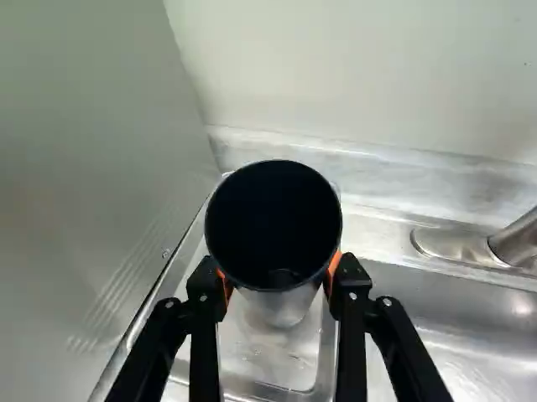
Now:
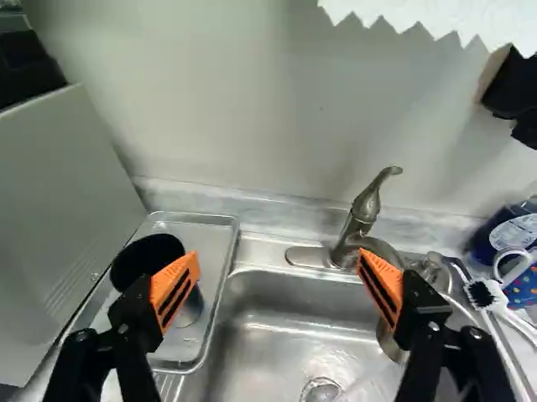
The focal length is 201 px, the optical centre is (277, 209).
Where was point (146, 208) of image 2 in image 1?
[218, 167]
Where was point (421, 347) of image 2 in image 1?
on the gripper
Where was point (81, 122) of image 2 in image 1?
[143, 9]
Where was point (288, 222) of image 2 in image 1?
[411, 192]
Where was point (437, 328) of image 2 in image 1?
on the gripper
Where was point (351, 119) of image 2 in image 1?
out of view
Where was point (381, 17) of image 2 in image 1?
out of view
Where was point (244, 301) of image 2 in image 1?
hidden
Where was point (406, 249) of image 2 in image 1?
out of view
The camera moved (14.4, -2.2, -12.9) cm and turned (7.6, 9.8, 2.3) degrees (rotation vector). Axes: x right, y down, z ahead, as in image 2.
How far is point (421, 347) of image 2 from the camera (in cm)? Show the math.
In image 1: it moves with the camera, so can't triangulate
Depth: about 9.5 cm
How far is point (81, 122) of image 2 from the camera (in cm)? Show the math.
In image 1: (143, 9)
Lens distortion: too large to triangulate
Depth: about 31.2 cm
